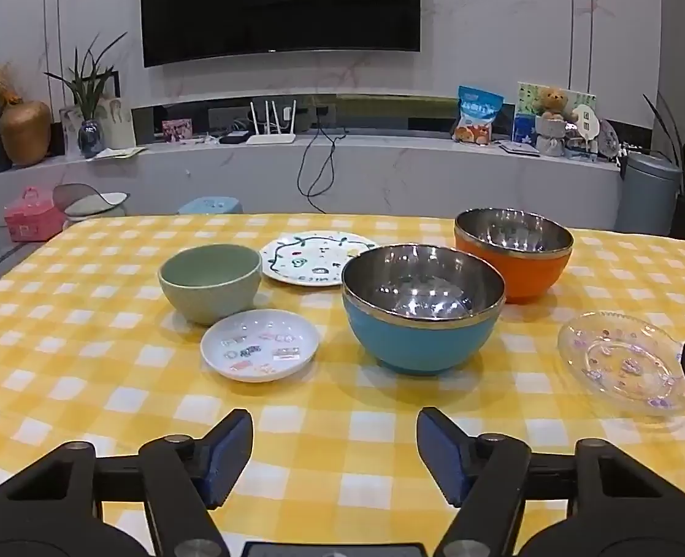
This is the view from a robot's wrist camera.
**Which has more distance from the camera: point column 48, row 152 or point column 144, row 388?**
Point column 48, row 152.

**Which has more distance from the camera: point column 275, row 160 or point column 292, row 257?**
Point column 275, row 160.

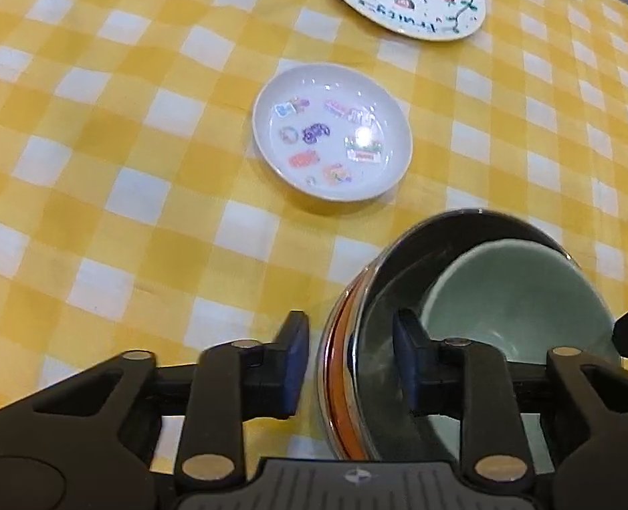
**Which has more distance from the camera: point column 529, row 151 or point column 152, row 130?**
Point column 529, row 151.

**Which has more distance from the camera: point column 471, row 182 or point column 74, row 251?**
Point column 471, row 182.

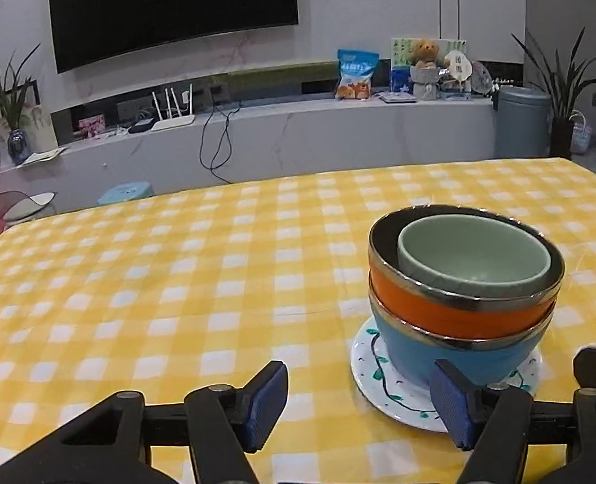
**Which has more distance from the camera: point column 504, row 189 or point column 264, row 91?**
Point column 264, row 91.

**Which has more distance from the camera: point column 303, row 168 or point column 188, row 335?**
Point column 303, row 168.

